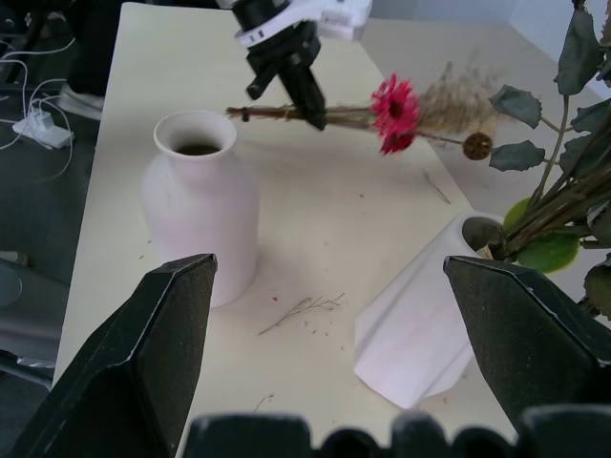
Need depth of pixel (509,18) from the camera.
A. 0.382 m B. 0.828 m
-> B
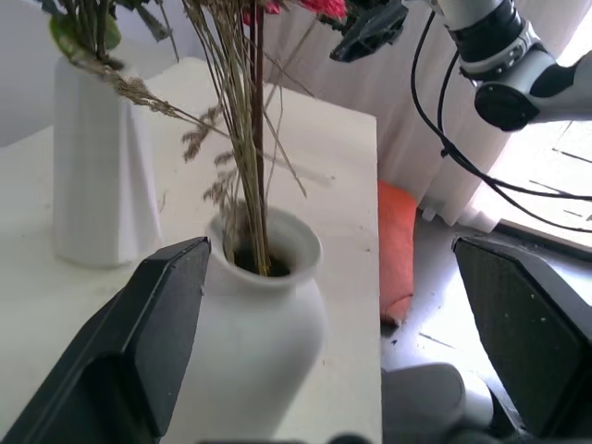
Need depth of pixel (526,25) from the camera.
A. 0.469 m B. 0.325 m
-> B
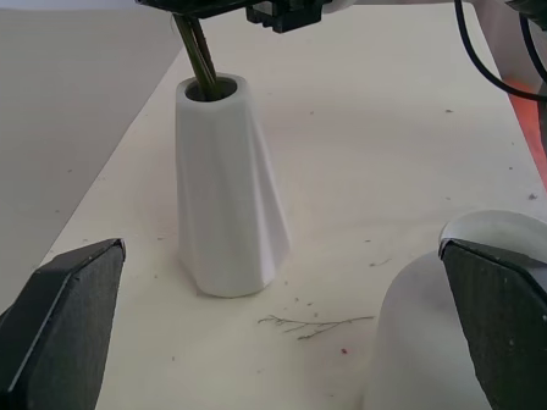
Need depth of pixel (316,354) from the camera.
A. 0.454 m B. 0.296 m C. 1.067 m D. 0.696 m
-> B
